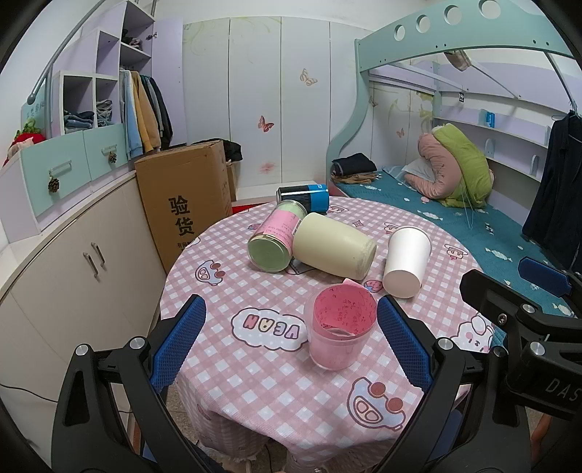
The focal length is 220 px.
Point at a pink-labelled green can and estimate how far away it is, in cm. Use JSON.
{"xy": [277, 237], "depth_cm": 30.9}
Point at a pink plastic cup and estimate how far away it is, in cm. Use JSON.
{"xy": [340, 326], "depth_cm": 22.9}
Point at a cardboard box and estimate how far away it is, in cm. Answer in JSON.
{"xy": [186, 204], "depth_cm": 102.6}
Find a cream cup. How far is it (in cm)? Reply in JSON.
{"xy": [334, 251], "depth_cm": 29.0}
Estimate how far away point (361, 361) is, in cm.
19.8
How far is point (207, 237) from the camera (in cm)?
43.9
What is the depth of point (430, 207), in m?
1.215
